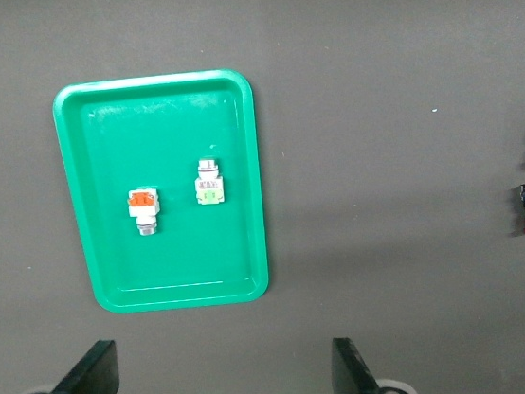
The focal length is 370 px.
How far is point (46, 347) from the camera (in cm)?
60.5
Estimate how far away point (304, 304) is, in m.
0.592
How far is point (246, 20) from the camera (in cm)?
47.8
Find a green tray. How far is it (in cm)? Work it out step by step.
Position in the image: (131, 133)
Edge pixels: (150, 76), (173, 308)
Size in the image = √((173 - 150)² + (308 - 76)²) = 233 px
True size ≈ 33.1 cm
Distance from the camera = focal length × true size / size in the image = 370 × 33.1 / 233 = 52.6 cm
